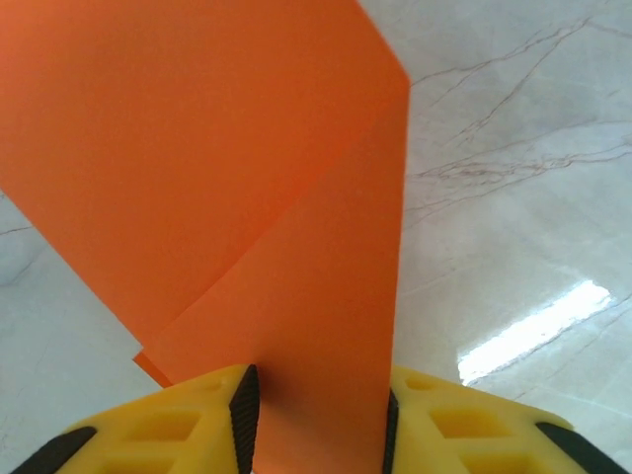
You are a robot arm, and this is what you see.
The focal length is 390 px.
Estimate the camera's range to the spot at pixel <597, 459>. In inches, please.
I'd estimate 2.1 in.
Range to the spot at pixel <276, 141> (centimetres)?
The spot at pixel <276, 141> sits about 10.8 cm away.
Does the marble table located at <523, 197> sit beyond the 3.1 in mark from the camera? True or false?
True.
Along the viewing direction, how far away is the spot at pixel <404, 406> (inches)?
That's 2.7 in.
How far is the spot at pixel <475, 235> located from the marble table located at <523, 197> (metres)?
I get 0.017 m.
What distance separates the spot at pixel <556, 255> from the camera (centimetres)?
It's about 10.6 cm away.
